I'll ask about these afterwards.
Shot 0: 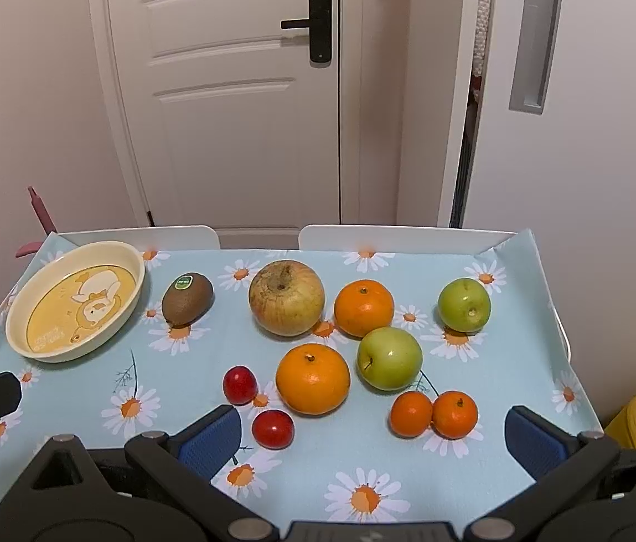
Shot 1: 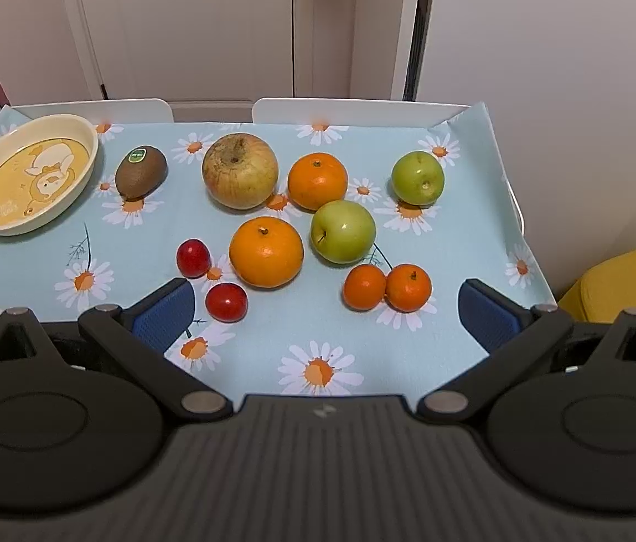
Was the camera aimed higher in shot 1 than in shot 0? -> No.
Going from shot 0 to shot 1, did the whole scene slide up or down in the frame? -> Up.
